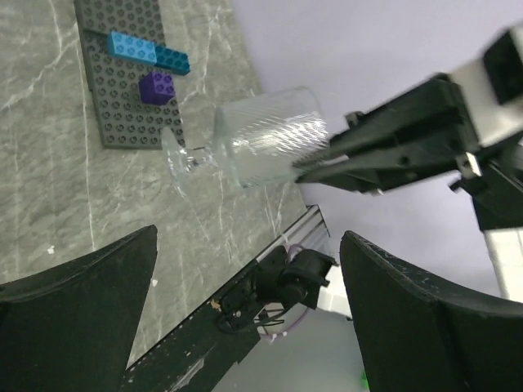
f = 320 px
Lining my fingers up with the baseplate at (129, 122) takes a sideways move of 17.9 centimetres to the left.
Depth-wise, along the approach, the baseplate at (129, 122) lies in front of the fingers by 27.7 centimetres.
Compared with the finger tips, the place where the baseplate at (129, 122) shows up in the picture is higher.
